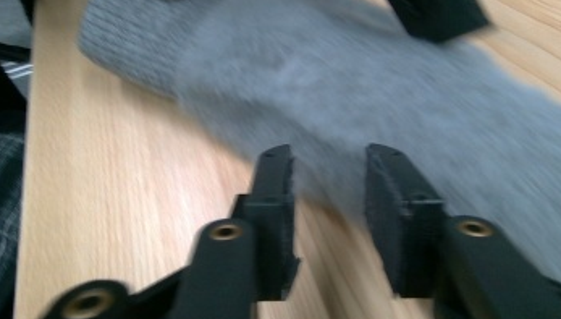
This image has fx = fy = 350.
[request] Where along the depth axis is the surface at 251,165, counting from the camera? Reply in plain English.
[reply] Depth: 14.3 centimeters.
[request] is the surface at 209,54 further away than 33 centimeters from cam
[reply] No.
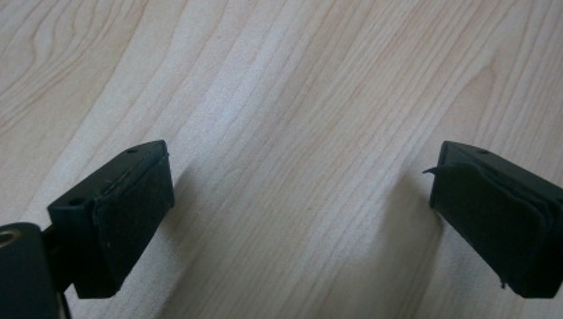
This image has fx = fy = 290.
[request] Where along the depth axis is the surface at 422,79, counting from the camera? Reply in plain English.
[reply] Depth: 11.3 centimeters.
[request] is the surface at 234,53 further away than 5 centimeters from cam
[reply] Yes.
